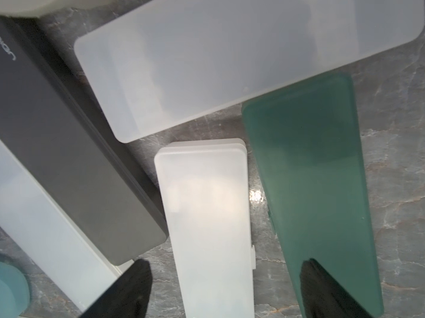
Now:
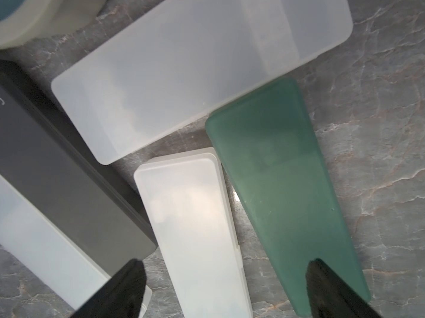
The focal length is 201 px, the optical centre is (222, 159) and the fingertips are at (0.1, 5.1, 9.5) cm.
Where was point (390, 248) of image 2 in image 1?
[405, 264]
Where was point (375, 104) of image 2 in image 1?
[419, 114]
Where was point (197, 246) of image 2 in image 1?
[211, 242]
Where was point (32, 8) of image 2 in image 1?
out of view
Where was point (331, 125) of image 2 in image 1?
[370, 130]
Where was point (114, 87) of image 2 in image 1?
[143, 58]
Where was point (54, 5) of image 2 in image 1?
out of view
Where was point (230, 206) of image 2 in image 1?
[249, 203]
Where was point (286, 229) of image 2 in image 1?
[310, 234]
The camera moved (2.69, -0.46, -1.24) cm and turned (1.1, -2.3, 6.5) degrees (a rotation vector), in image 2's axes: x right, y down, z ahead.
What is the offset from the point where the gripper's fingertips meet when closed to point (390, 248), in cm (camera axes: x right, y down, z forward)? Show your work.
Same point in image 1: (405, 264)
Lens distortion: small
Corrected for the turn = (405, 264) rotated by (-1.1, 2.3, -6.5) degrees = (434, 250)
Disparity in x = 434 - 390 = 44 px
Pixels from centre = 434 - 222 = 212 px
Depth = (focal length * move right - pixels from centre * move ahead) / disparity = (201 * 2.69 - 212 * (-1.24)) / 44 = (540.69 - (-262.88)) / 44 = 803.57 / 44 = 18.3 cm
Right of the camera: about 15.4 cm
Down from the camera: about 7.6 cm
From the fingertips = (right, down, depth) - fingertips = (15.4, 7.6, 18.3) - (0.1, 5.1, 9.5) = (15.3, 2.5, 8.8) cm
Would the fingertips close on that exact spot? no
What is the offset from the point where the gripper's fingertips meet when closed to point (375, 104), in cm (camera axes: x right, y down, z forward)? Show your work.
Same point in image 1: (419, 114)
Lens distortion: small
Corrected for the turn = (419, 114) rotated by (-1.1, 2.3, -6.5) degrees = (428, 93)
Disparity in x = 428 - 375 = 53 px
Pixels from centre = 428 - 222 = 206 px
Depth = (focal length * move right - pixels from centre * move ahead) / disparity = (201 * 2.69 - 206 * (-1.24)) / 53 = (540.69 - (-255.44)) / 53 = 796.13 / 53 = 15.0 cm
Right of the camera: about 11.5 cm
Down from the camera: about -3.9 cm
From the fingertips = (right, down, depth) - fingertips = (11.5, -3.9, 15.0) - (0.1, 5.1, 9.5) = (11.4, -9.0, 5.5) cm
Would the fingertips close on that exact spot? no
